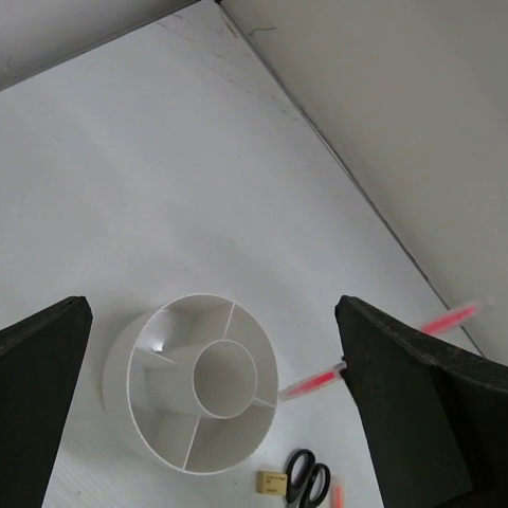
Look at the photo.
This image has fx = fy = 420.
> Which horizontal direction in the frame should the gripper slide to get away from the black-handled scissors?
left
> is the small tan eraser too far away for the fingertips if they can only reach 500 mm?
no
